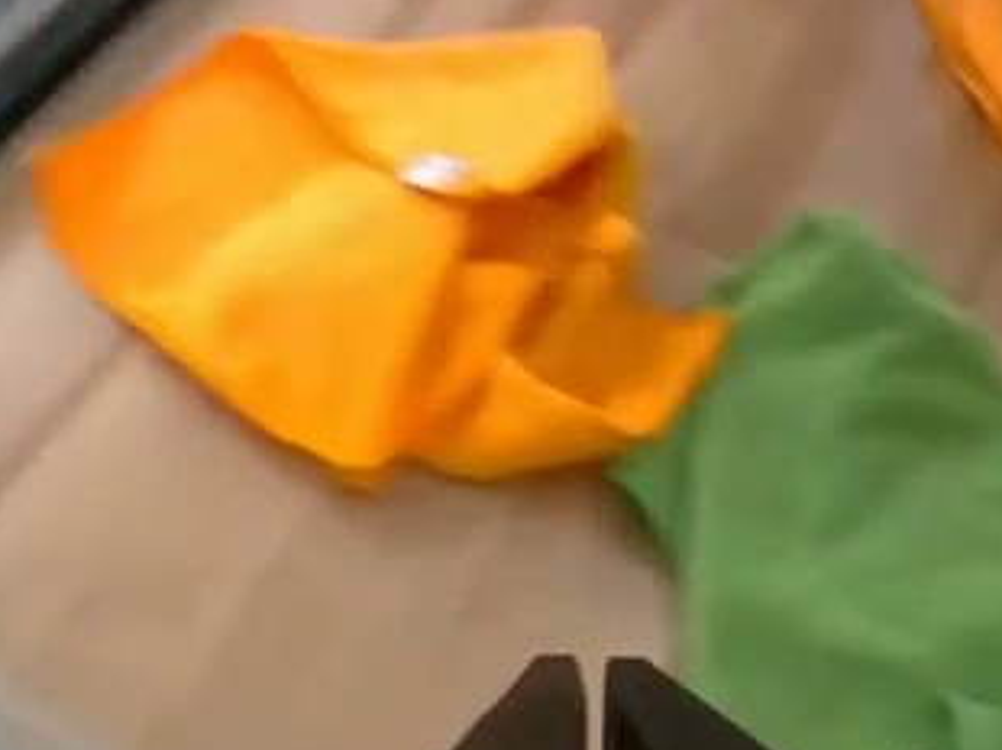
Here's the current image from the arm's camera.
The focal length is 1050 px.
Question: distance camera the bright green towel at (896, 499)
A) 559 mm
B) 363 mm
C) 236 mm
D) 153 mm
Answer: B

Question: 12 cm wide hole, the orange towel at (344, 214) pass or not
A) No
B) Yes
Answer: A

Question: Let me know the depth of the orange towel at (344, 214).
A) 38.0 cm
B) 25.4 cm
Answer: A

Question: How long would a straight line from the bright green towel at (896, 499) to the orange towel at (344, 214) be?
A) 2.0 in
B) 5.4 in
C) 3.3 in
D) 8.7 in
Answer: D

